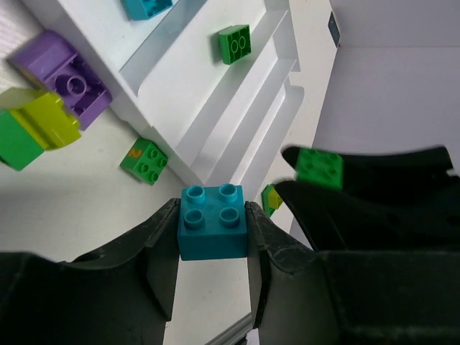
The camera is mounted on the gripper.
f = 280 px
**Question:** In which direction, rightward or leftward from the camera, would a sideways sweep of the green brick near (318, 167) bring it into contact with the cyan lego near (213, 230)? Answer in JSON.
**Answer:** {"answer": "leftward"}

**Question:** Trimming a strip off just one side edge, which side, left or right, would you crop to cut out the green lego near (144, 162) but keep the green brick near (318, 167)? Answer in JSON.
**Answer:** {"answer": "left"}

